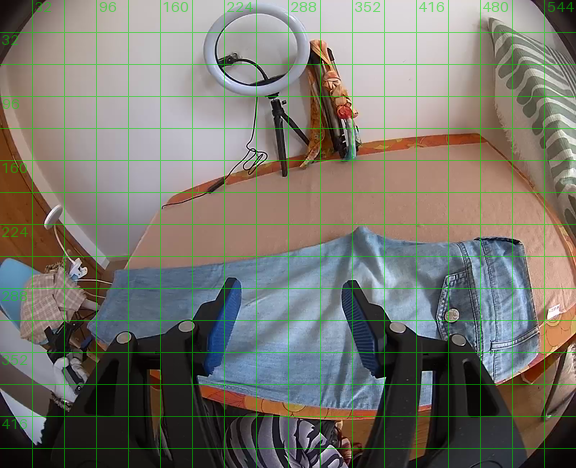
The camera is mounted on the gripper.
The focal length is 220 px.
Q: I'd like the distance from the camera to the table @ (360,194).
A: Roughly 44.6cm
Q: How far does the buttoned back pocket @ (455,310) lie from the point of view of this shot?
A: Roughly 20.2cm
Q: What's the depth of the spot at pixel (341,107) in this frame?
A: Roughly 45.8cm
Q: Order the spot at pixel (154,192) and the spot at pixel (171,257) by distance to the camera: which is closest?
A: The spot at pixel (171,257)
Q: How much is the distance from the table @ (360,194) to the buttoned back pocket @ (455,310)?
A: Roughly 30.2cm
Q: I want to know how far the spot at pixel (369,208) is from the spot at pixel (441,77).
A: Roughly 48.1cm
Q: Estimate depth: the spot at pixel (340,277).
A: Roughly 31.3cm
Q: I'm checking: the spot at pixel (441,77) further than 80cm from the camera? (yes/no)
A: No
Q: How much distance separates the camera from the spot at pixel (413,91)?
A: Roughly 46.6cm
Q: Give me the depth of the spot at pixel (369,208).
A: Roughly 40.9cm
